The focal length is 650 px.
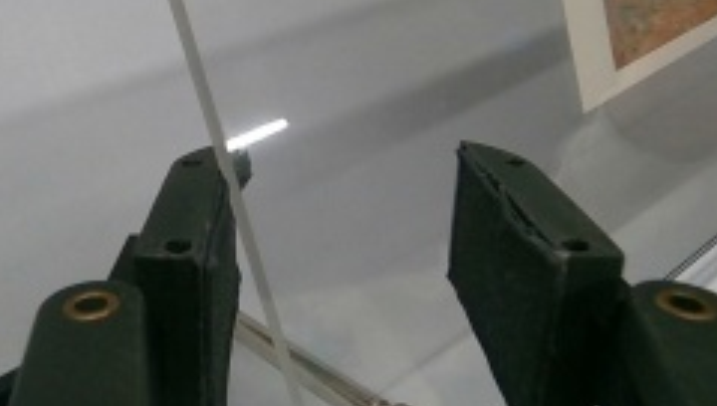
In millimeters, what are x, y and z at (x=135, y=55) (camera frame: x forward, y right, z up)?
(205, -74, 49)

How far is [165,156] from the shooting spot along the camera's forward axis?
184 mm

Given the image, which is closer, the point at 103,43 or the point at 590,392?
the point at 590,392

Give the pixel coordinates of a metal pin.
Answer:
[318, 377]

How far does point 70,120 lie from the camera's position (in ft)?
0.60

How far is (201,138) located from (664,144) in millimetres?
166

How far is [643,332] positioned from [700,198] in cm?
18.5

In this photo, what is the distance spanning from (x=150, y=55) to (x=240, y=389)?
0.383 feet

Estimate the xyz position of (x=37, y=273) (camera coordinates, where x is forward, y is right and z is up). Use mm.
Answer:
(152, -79, -17)

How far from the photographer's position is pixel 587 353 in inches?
3.16

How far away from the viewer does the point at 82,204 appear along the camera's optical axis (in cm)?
16.7

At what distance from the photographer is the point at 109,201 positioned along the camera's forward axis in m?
0.17

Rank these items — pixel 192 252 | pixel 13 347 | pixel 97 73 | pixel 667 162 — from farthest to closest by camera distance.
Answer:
pixel 667 162 → pixel 97 73 → pixel 13 347 → pixel 192 252

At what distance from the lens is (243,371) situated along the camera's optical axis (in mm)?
149

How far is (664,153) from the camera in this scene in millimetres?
243

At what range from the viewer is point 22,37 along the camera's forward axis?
7.75 inches

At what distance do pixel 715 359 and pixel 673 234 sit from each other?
0.17m

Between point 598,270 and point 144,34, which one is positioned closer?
point 598,270
